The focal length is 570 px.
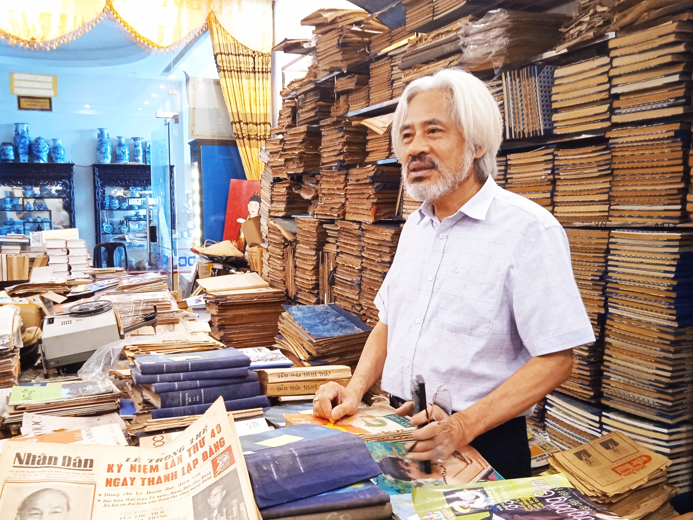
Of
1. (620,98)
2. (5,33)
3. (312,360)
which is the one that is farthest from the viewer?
(5,33)

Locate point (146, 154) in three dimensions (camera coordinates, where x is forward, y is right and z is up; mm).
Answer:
(8343, -2954, 1556)

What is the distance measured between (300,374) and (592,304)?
1147mm

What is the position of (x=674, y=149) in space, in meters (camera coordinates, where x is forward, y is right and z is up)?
(1.89, 1.07, 0.36)

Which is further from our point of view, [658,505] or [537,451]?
[537,451]

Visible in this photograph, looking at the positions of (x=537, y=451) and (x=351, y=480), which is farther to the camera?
(x=537, y=451)

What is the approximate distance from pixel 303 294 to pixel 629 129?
114 inches

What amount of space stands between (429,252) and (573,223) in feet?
2.70

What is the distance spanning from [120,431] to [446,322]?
986 mm

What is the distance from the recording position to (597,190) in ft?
7.07

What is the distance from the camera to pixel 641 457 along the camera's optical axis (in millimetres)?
1963

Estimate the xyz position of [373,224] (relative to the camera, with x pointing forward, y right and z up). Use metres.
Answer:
(3.57, 0.16, 0.22)

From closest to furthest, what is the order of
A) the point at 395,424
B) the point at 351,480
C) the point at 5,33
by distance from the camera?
the point at 351,480 → the point at 395,424 → the point at 5,33

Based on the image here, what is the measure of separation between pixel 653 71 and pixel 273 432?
5.48ft

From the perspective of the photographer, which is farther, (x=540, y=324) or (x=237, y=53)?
(x=237, y=53)

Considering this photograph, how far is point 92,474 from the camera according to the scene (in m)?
0.97

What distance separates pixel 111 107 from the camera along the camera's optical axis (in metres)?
7.73

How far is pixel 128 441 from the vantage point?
1658 mm

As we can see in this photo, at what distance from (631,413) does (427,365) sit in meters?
0.94

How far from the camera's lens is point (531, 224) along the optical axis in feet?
5.04

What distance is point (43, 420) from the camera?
1.78 meters

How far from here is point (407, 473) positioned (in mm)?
1169

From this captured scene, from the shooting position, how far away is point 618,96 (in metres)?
2.07
